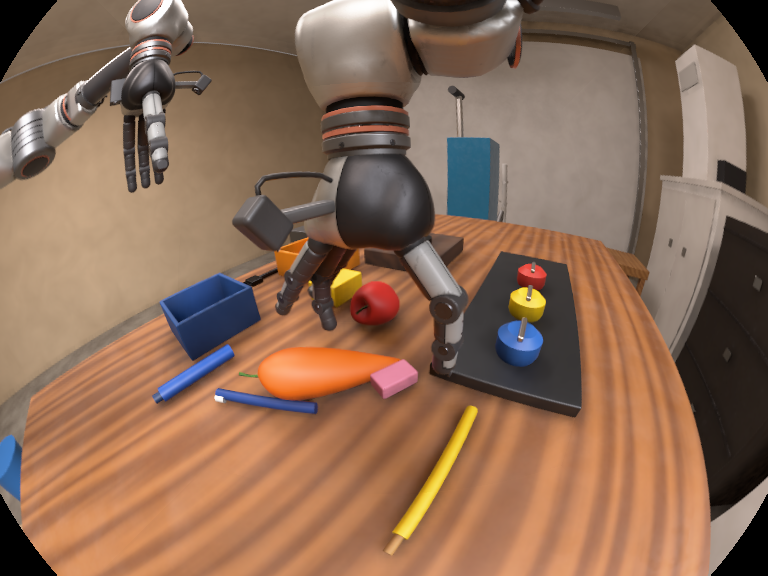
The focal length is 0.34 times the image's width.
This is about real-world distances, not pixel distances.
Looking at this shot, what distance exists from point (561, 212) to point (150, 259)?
179.54 inches

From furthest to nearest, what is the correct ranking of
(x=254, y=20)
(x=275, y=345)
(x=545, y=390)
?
(x=254, y=20) → (x=275, y=345) → (x=545, y=390)

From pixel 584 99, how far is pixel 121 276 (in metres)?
5.219

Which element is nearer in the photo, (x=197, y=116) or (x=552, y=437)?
(x=552, y=437)

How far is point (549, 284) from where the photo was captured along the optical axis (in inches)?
13.60

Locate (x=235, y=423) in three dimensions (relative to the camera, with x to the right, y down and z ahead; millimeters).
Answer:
(-124, 113, 175)

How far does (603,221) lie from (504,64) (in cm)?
210.0

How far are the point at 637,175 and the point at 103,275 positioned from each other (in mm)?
5670

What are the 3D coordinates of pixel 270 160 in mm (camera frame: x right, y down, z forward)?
(-1542, -1733, 3048)

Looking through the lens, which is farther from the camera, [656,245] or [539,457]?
[656,245]

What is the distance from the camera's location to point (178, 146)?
194.8cm

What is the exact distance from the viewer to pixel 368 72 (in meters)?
0.111

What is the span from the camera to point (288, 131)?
312.9 cm

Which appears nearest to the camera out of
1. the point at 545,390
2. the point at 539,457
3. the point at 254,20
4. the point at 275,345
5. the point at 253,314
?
the point at 539,457

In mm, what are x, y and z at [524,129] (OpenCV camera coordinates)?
(1560, -1760, 2252)

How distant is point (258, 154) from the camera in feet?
9.402

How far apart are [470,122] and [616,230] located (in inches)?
83.01

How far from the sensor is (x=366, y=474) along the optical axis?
0.143m

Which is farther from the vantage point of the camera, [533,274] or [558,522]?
[533,274]

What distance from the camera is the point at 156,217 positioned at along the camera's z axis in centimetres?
198.1

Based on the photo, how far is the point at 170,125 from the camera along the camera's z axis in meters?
1.769

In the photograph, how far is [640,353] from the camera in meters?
0.200

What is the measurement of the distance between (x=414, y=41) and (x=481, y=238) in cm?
58.2
